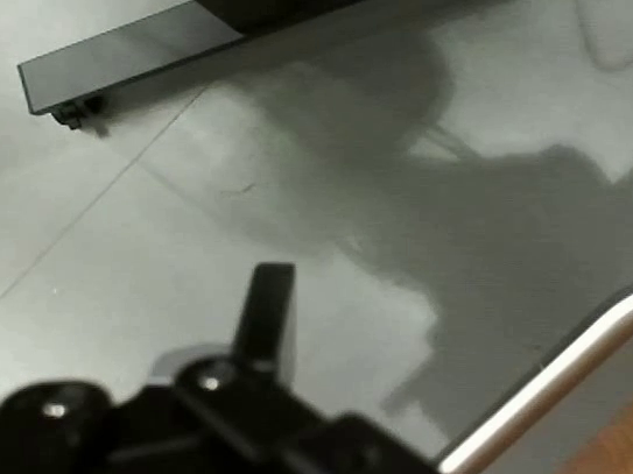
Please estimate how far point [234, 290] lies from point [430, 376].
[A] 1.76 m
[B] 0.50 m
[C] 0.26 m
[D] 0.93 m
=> [C] 0.26 m
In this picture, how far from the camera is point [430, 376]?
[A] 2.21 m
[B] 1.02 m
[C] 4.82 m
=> [B] 1.02 m
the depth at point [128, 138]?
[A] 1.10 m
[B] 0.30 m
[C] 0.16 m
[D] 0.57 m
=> [A] 1.10 m
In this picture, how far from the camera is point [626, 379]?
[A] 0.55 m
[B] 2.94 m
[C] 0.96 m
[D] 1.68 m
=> [C] 0.96 m
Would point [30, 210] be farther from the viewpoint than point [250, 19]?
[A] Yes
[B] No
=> [A] Yes
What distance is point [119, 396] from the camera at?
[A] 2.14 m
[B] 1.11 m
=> [B] 1.11 m
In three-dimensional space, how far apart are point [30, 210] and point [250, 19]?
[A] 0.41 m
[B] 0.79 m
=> [A] 0.41 m
